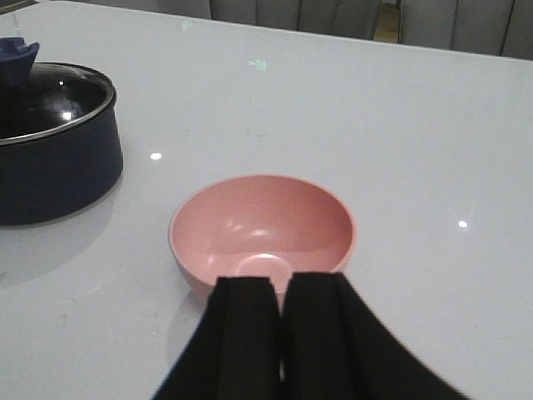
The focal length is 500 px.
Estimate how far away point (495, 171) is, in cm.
53.7
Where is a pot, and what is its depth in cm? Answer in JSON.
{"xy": [34, 147], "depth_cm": 40.7}
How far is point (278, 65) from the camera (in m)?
0.793
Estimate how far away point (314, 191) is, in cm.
41.0
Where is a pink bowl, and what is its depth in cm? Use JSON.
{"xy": [270, 225], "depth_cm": 42.3}
